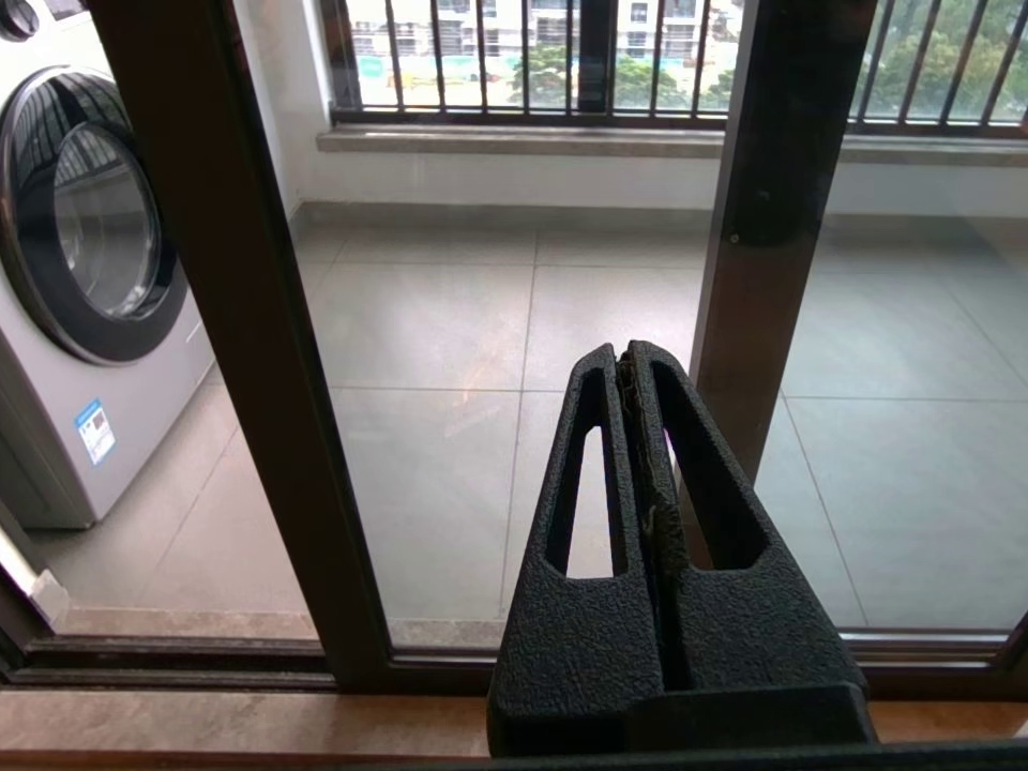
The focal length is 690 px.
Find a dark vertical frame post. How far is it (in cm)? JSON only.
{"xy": [805, 35], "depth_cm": 48.3}
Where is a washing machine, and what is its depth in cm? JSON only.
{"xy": [39, 317], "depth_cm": 103.0}
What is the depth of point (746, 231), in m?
0.583
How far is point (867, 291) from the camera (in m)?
0.607
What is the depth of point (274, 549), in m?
1.215
